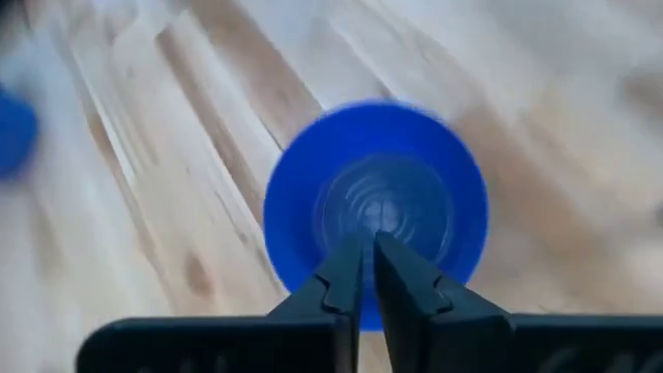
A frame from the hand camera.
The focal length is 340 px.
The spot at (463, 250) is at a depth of 0.184 meters.
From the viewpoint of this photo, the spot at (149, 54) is 0.325 meters away.
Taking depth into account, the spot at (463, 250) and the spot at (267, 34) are 0.226 meters apart.
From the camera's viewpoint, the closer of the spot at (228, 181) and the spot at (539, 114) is the spot at (539, 114).
